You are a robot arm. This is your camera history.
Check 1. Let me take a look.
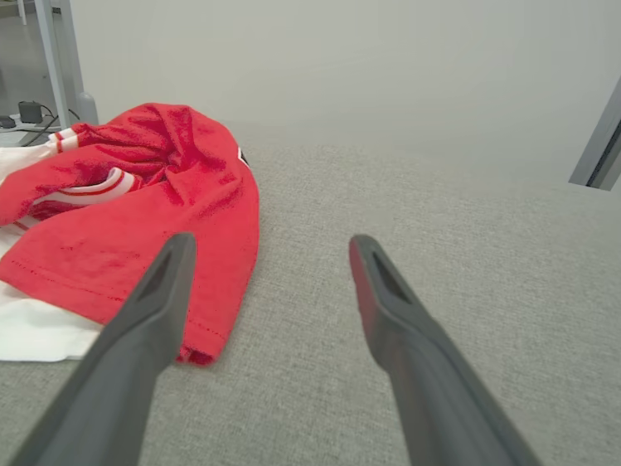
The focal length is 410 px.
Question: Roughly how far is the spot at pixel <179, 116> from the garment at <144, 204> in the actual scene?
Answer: 0.088 m or so.

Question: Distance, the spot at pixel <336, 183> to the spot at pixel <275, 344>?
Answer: Close to 0.189 m.

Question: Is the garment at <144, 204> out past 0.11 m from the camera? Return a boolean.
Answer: True

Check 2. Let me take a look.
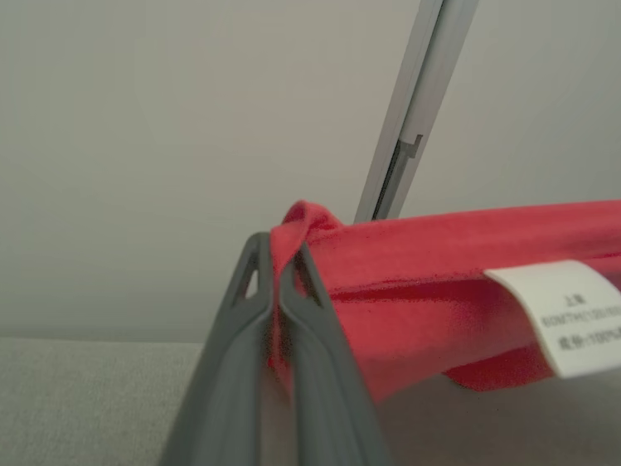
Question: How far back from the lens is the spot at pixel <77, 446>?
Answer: Maybe 0.274 m.

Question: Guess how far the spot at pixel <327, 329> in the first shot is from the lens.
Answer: Somewhere near 0.222 m.

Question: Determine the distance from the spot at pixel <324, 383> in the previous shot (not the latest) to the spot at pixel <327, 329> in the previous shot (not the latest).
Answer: I get 0.032 m.

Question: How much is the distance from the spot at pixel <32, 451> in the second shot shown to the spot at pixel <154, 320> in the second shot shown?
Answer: It's about 0.265 m.

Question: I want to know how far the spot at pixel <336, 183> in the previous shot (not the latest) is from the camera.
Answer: The spot at pixel <336, 183> in the previous shot (not the latest) sits about 0.366 m away.

